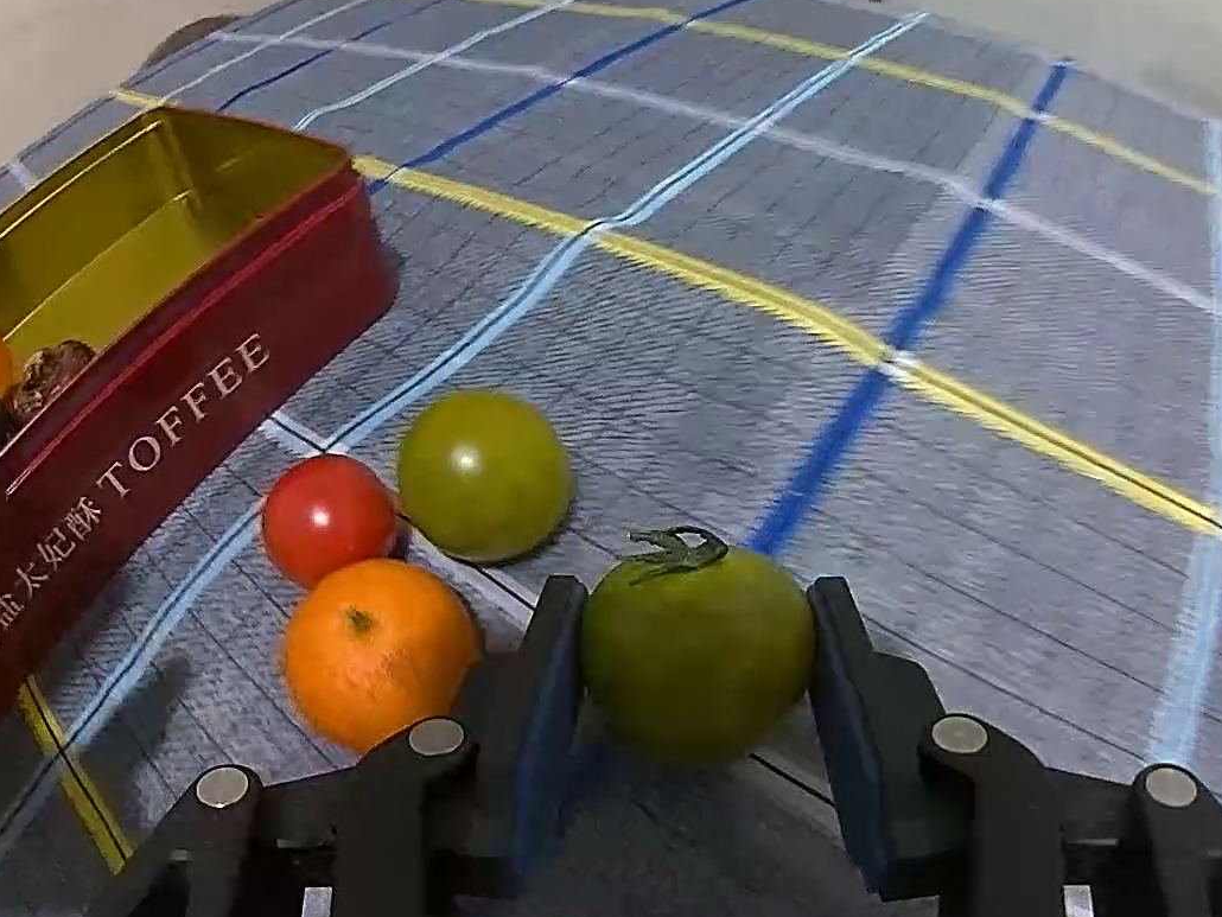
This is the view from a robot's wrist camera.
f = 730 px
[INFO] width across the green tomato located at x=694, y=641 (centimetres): 3.4
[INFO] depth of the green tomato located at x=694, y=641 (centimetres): 9.5
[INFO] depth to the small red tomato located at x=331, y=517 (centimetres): 13.2
